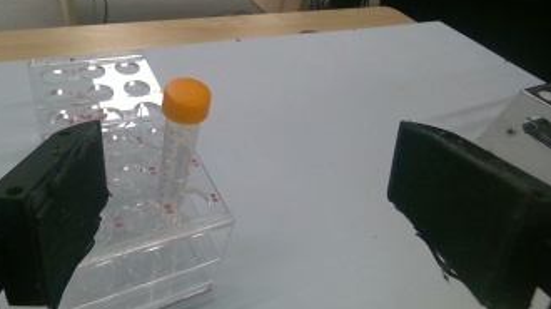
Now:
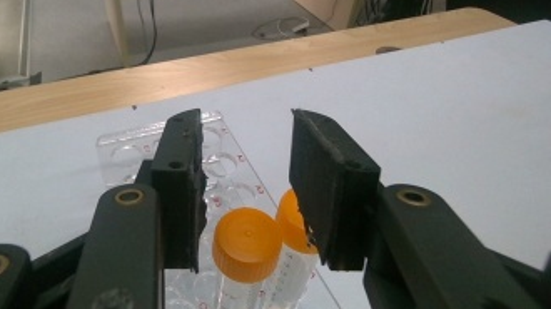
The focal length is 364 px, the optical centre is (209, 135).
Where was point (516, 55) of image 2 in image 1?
[410, 46]
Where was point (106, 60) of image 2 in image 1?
hidden
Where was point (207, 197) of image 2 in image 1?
[121, 110]
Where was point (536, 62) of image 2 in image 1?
[424, 52]
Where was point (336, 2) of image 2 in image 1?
[285, 0]
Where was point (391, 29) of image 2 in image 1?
[316, 16]
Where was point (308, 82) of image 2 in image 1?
[233, 50]
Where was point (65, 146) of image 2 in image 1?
[1, 84]
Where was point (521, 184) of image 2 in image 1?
[391, 138]
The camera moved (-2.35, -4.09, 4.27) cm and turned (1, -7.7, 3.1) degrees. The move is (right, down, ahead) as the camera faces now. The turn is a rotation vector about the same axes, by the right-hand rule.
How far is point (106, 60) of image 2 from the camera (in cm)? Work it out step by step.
In image 1: hidden, so can't triangulate
Depth by eye ≈ 169.4 cm
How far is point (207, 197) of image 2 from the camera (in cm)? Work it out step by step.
In image 1: (121, 110)
Lens distortion: small
With the camera's turn undone = (121, 110) rotated by (-1, 7.7, -3.1) degrees = (170, 120)
Disparity in y = 120 - 197 = -77 px
Pixels from centre = 120 - 135 = -15 px
Depth = (focal length × move down - pixels from centre × move ahead) / disparity = (364 × (-4.09) - (-15) × 4.27) / (-77) = (-1488.76 - (-64.05)) / (-77) = -1424.71 / (-77) = 18.5 cm
